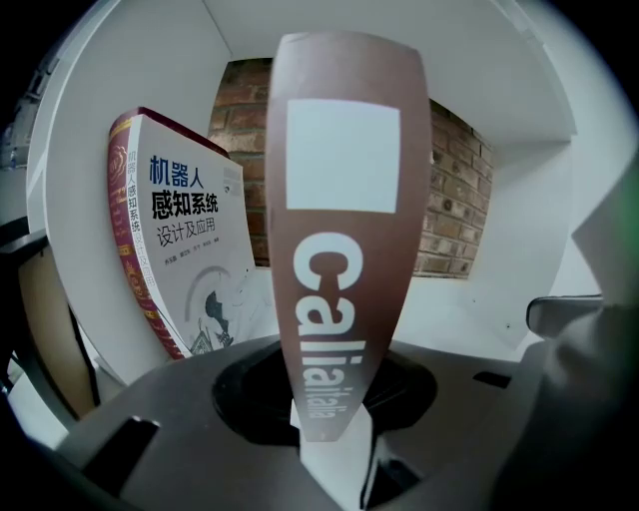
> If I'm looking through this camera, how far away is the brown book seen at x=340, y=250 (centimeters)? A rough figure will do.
4 centimeters, roughly.
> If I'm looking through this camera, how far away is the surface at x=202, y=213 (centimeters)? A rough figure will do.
13 centimeters, roughly.
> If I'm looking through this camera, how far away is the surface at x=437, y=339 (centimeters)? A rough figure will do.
22 centimeters, roughly.
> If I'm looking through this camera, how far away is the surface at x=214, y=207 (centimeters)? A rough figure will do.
15 centimeters, roughly.
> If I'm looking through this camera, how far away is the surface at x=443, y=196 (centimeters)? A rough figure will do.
34 centimeters, roughly.
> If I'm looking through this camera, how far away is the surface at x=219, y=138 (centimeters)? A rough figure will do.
25 centimeters, roughly.
